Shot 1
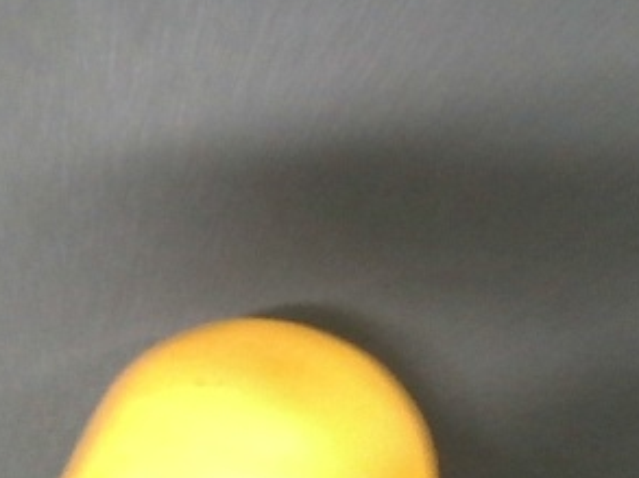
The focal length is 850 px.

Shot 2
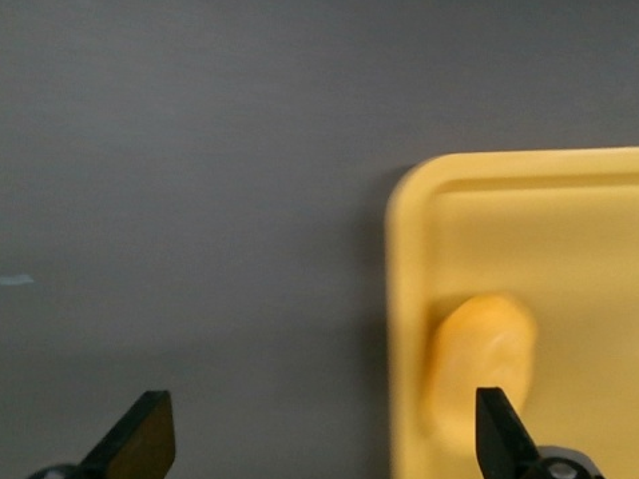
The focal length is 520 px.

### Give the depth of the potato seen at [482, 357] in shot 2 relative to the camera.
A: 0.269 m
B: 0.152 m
A

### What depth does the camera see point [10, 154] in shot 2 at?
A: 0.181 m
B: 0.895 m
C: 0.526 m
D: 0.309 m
D

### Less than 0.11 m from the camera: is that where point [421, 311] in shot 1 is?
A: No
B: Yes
A

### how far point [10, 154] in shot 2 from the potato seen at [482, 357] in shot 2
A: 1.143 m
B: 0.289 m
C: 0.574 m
B

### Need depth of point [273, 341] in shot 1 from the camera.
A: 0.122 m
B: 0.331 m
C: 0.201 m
A

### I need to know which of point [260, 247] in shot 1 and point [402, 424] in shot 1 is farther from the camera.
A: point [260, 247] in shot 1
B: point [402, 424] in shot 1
A

